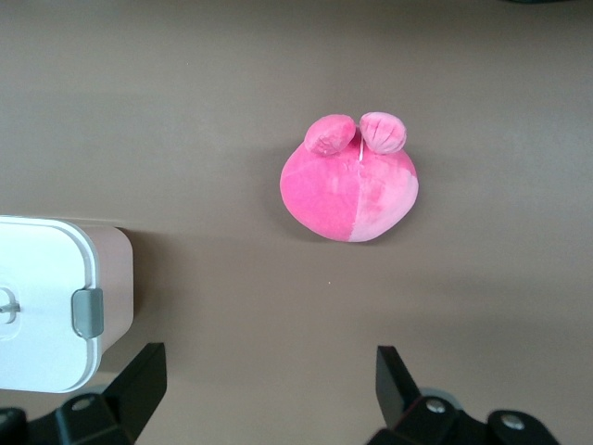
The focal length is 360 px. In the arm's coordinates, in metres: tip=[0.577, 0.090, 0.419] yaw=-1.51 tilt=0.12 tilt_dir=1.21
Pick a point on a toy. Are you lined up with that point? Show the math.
Toy: pixel (351, 185)
Where the gripper would land: (317, 242)
Offset right in the picture ~ 0.048 m
Offset up in the picture ~ 0.085 m
Picture right, in the arm's axes = (cos(yaw), sin(yaw)) = (cos(-1.51), sin(-1.51)) = (0.061, -0.998)
Picture up, in the arm's axes = (-sin(yaw), cos(yaw)) = (0.998, 0.061)
Move = offset right * picture right + offset up * picture up = 0.048 * (0.061, -0.998) + 0.085 * (0.998, 0.061) = (0.088, -0.043) m
New position = tip + move = (0.577, 0.090) + (0.088, -0.043) = (0.665, 0.047) m
Distance to move = sqrt(0.088**2 + (-0.043)**2) = 0.098 m
Lined up (within 0.02 m)? 0.098 >= 0.02, so no
